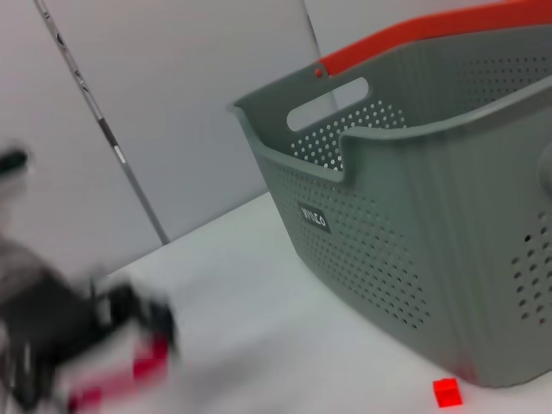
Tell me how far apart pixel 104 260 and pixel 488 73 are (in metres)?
0.606

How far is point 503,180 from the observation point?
281 millimetres

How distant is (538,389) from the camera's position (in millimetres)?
347

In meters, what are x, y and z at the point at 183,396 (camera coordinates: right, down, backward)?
(-0.090, 0.172, -0.483)

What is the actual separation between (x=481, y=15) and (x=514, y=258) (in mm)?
324

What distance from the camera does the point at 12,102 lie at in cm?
71.7

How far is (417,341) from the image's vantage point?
1.302ft

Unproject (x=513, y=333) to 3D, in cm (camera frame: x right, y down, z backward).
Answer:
(14.4, 7.7, -32.7)

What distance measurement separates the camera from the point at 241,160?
2.841ft

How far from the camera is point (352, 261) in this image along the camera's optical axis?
16.85 inches

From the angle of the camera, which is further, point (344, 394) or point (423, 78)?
point (423, 78)

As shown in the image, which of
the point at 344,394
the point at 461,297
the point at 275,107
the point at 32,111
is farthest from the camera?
the point at 32,111

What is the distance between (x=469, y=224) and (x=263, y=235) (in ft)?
1.523

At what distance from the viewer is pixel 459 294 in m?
0.318

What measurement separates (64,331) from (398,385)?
246 millimetres

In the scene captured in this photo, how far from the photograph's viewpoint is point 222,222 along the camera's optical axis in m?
0.843

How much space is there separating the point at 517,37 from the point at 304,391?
381 mm

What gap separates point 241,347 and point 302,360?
0.077 meters

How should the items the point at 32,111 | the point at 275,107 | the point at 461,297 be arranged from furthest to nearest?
the point at 32,111 → the point at 275,107 → the point at 461,297

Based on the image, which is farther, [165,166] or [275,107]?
[165,166]

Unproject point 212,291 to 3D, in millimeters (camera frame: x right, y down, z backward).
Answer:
(-85, 102, -642)

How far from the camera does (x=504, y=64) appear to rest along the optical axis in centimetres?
52.8

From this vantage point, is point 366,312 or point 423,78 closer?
point 366,312
